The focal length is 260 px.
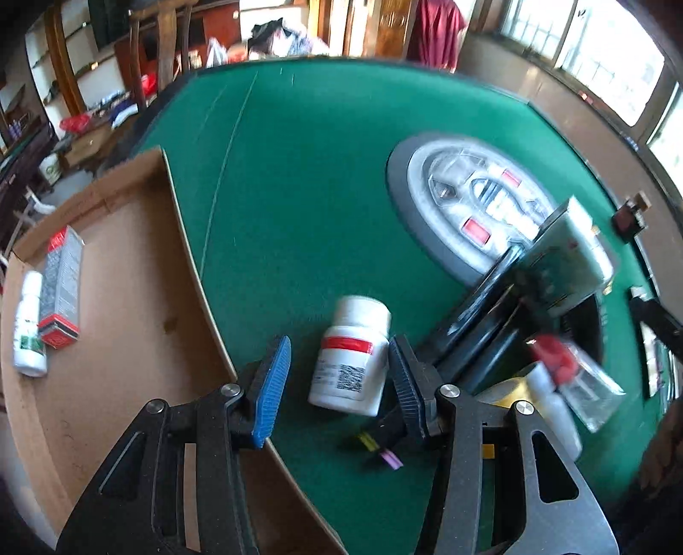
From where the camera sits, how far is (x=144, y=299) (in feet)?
0.460

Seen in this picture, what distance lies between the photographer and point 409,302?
0.165 metres

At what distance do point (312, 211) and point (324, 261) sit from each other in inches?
1.76

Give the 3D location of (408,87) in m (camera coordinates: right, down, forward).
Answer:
(0.116, -0.317, 0.339)

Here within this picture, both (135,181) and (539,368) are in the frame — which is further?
(135,181)

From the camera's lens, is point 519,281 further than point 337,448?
Yes

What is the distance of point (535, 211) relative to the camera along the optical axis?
0.225 metres

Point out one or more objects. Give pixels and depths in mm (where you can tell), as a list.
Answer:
- red-ended carton [62, 288]
- cardboard box [128, 299]: 137 mm
- table [299, 192]: 201 mm
- small white bottle [29, 329]
- white pill bottle [352, 357]: 110 mm

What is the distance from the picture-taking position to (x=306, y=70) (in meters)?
0.348

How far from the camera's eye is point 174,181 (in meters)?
0.202

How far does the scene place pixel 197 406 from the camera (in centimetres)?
6.4

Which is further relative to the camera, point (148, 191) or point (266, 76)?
point (266, 76)

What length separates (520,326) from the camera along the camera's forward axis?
14.8 centimetres

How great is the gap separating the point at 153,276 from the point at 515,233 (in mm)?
299

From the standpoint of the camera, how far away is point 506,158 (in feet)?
0.879

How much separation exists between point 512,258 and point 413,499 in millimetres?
180

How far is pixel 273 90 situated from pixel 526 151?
15.36 inches

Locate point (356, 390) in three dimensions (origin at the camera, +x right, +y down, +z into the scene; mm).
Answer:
(8, 48, 106)
